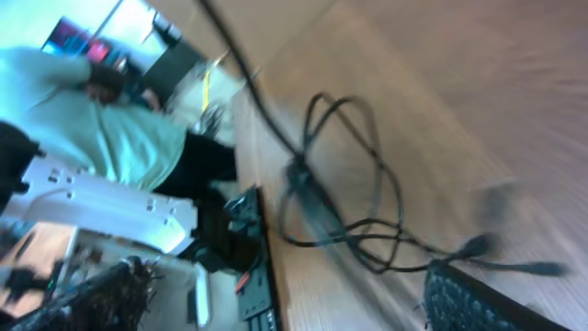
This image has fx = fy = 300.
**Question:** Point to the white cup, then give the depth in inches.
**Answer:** The camera can't see the white cup from here.

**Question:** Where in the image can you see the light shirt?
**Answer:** column 101, row 109

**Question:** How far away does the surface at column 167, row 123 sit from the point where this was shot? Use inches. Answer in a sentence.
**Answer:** From the viewpoint of this photo, the surface at column 167, row 123 is 46.7 in away.

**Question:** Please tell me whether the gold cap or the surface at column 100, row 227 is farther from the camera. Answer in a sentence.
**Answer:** This image doesn't seem to have a gold cap in it.

